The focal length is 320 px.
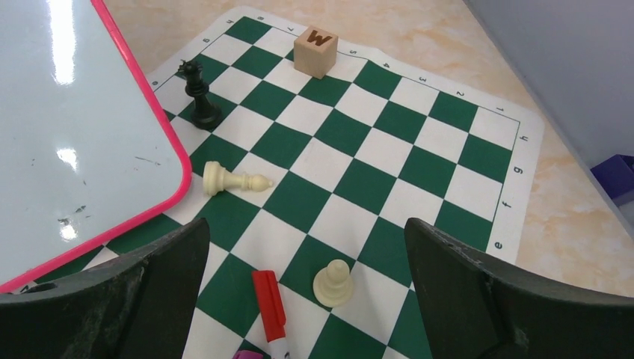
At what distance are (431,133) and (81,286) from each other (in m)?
0.26

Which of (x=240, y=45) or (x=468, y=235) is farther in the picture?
(x=240, y=45)

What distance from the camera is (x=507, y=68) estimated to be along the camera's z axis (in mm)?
325

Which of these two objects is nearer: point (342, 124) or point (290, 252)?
point (290, 252)

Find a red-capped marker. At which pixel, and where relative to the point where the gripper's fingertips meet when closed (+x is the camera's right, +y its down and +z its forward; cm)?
(270, 303), offset (-2.3, 4.9, 3.6)

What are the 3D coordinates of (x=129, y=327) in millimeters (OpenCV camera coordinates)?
(-48, 37, 82)

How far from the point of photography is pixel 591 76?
0.966 feet

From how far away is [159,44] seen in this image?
0.32 m

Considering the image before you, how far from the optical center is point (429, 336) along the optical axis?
118 mm

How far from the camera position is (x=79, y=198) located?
0.18 metres

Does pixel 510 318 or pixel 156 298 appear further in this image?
pixel 156 298

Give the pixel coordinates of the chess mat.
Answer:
(448, 112)

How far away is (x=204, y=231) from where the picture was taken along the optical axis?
0.451 ft

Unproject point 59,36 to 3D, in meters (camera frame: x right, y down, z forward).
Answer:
(-0.138, -0.078, 0.171)

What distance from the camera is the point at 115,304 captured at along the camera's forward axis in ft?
0.25

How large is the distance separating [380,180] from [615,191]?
19.6 cm

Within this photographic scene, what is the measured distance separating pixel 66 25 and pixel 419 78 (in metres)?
0.27

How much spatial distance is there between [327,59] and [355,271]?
0.624 ft

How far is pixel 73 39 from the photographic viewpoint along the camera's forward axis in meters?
0.17
